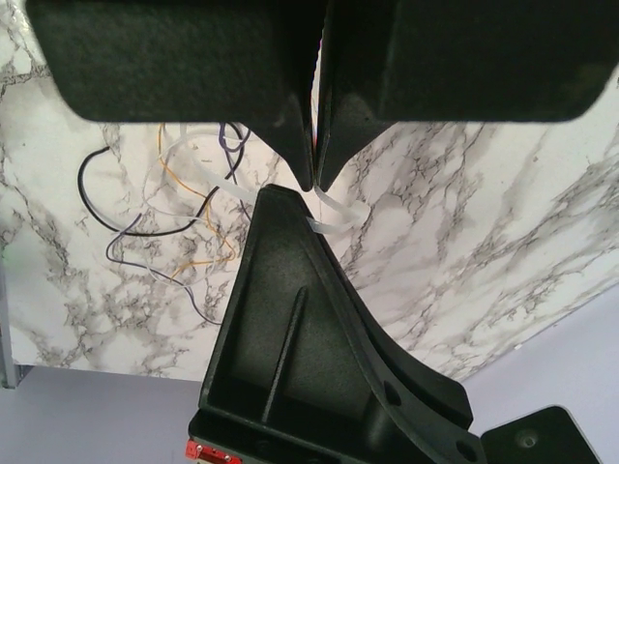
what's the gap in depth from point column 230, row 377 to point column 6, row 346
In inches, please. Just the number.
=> 13.2
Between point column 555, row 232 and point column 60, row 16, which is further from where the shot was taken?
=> point column 555, row 232
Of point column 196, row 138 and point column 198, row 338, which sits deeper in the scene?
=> point column 198, row 338
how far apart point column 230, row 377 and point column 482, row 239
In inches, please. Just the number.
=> 14.0
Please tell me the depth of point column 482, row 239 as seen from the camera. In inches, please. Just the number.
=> 16.3
